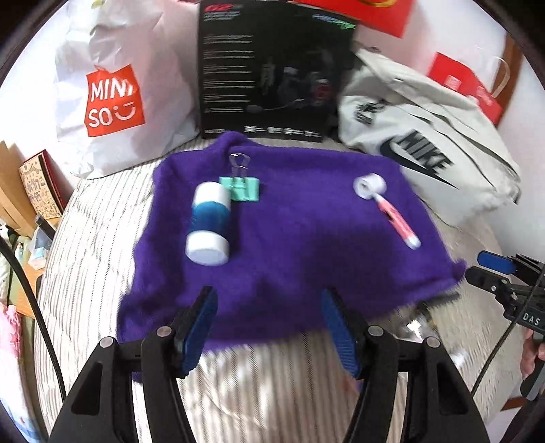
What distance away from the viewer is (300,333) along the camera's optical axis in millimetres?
170

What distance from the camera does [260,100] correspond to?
0.857 feet

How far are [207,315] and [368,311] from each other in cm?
15.9

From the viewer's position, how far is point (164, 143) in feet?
0.835

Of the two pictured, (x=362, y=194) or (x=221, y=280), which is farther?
(x=362, y=194)

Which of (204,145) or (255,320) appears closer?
(255,320)

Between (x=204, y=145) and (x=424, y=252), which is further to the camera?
(x=204, y=145)

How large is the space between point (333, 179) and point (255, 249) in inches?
6.04

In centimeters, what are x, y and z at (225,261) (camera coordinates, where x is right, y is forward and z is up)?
(-4.2, 19.4, -2.4)

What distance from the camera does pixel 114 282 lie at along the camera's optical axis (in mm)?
171

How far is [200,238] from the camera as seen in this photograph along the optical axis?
16.7 cm

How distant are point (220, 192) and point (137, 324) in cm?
14.1

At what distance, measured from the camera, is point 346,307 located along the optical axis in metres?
0.088

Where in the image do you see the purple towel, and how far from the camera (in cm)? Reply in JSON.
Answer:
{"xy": [290, 218], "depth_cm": 23.1}

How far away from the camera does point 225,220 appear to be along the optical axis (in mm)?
192

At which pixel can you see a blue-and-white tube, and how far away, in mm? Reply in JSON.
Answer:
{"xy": [209, 223], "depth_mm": 177}

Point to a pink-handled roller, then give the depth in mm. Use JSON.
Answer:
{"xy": [385, 204], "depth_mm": 251}

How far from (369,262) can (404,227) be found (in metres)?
0.080

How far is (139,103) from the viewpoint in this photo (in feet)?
0.541

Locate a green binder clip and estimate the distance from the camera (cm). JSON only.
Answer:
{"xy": [243, 189], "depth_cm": 23.0}

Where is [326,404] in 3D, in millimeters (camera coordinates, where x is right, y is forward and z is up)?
(50, 134, -147)
